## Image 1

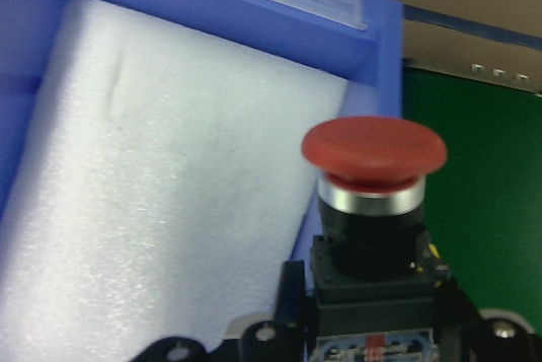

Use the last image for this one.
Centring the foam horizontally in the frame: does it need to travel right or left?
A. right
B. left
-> A
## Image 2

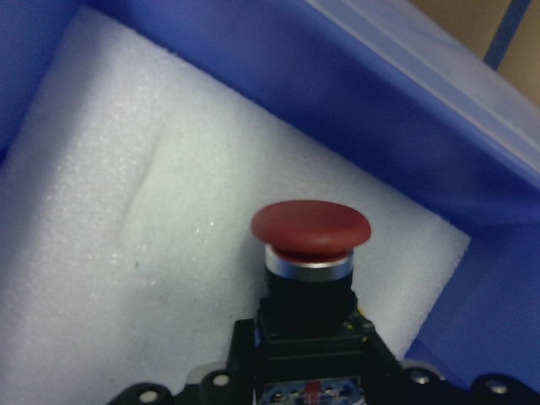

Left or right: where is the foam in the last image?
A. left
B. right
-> A
